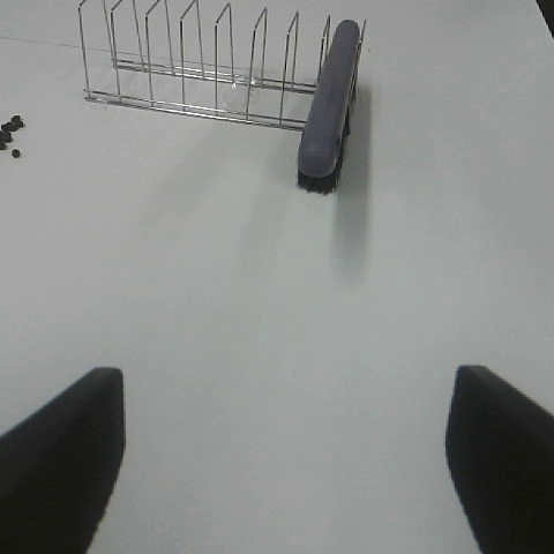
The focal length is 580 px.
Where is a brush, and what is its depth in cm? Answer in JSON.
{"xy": [327, 104], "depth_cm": 53.7}
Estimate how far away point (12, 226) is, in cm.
50.3
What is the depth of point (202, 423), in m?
0.384
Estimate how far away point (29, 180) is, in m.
0.549
